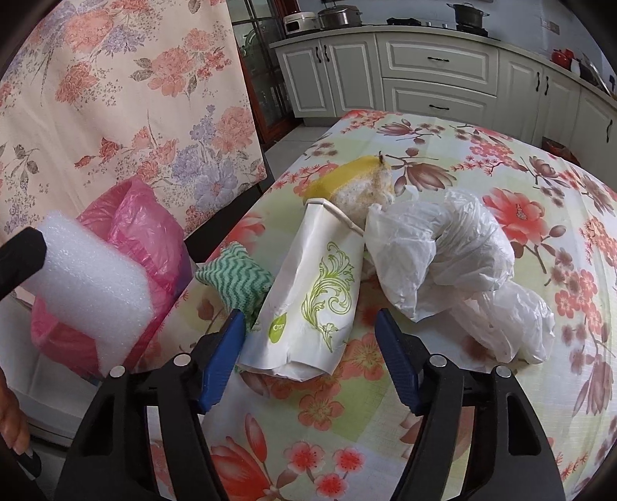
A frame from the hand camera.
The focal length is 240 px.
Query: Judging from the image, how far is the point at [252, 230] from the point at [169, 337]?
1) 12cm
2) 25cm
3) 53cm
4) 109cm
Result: 1
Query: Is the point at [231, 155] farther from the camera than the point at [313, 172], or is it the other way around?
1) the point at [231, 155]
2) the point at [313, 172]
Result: 1
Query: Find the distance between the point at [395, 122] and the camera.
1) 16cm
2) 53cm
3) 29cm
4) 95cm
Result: 3
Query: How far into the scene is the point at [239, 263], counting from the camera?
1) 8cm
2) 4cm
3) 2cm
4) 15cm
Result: 4
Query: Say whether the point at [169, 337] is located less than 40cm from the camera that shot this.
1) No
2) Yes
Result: 2
